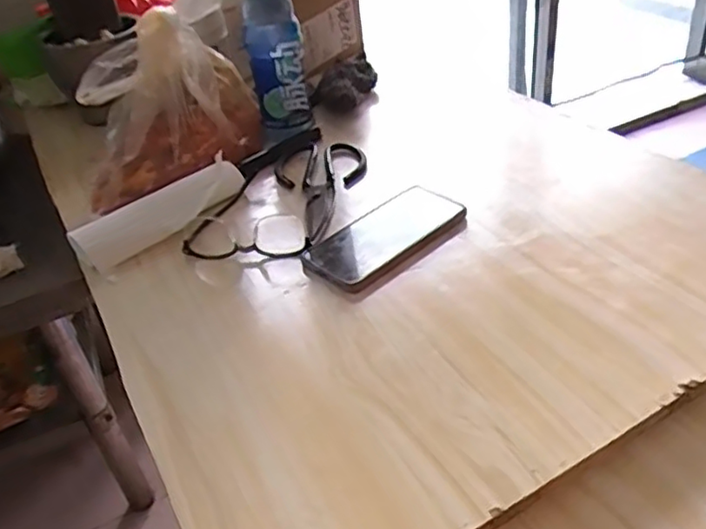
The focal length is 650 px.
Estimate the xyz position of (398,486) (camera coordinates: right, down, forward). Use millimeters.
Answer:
(29, 142, 414)

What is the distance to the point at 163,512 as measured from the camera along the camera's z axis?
1.261 metres

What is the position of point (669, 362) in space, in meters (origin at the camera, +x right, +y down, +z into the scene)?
(0.230, 0.071, 0.467)

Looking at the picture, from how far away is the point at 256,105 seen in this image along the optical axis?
2.639 ft

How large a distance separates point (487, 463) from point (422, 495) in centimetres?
5.0

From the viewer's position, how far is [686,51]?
236.3 cm

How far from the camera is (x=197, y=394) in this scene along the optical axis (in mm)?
514

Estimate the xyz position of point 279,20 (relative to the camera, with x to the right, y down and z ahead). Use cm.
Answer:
(-8.5, -28.4, 74.7)

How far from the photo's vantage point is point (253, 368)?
1.724 feet

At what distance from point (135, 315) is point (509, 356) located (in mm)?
330

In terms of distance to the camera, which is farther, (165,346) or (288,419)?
(165,346)

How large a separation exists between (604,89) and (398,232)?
198.0 cm

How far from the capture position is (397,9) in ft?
5.490

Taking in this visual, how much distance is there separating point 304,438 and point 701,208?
17.69 inches

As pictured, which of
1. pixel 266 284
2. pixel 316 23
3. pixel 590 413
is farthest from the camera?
pixel 316 23

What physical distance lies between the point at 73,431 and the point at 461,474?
0.888m

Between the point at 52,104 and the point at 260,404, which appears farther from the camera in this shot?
the point at 52,104

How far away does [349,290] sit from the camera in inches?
22.72

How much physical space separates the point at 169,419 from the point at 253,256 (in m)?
0.189

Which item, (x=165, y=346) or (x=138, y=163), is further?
(x=138, y=163)

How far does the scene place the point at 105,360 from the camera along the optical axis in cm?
146.0

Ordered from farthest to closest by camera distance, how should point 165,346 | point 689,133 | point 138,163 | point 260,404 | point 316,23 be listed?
point 689,133
point 316,23
point 138,163
point 165,346
point 260,404

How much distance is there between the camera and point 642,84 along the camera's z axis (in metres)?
2.358
